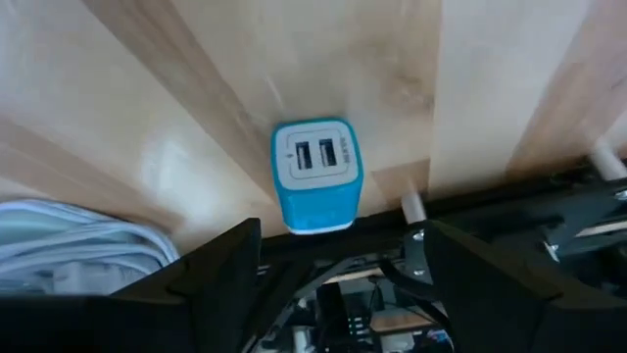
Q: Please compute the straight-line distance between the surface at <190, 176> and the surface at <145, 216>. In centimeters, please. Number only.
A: 5.7
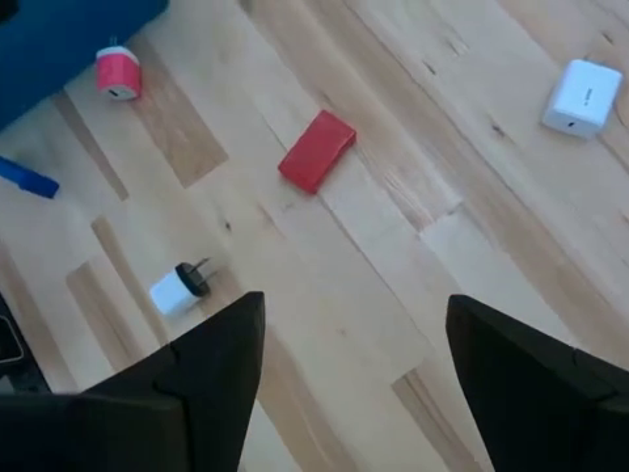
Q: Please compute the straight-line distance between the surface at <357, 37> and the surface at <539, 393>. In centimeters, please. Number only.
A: 36.3
